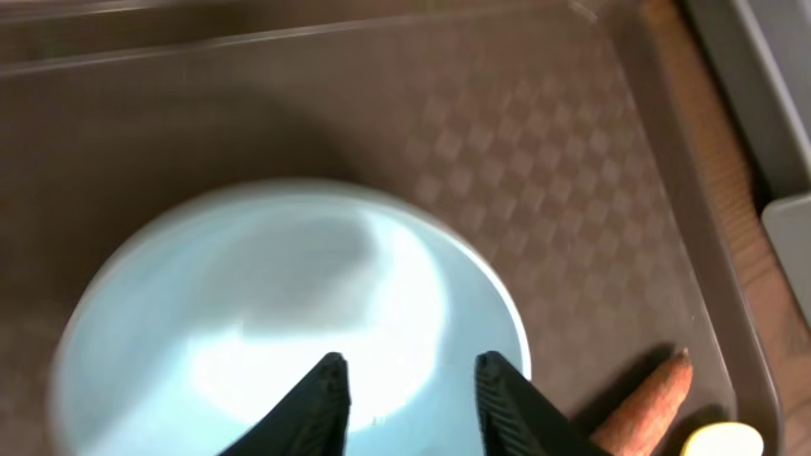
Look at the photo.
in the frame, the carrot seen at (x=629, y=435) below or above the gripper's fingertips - below
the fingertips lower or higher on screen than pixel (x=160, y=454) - higher
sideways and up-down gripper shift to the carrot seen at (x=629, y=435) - right: 0.100 m; down: 0.092 m
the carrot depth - 0.183 m
